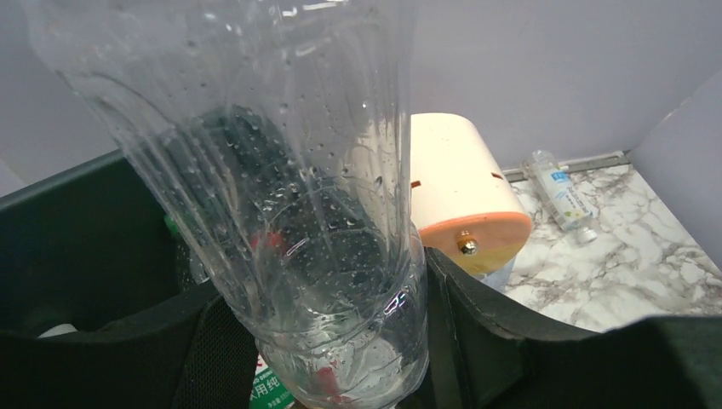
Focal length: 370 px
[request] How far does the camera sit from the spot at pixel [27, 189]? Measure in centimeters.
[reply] 24 centimeters.
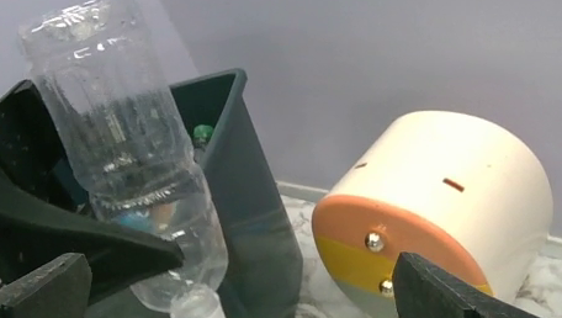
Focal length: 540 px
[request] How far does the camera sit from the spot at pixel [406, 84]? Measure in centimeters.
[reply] 73 centimeters.
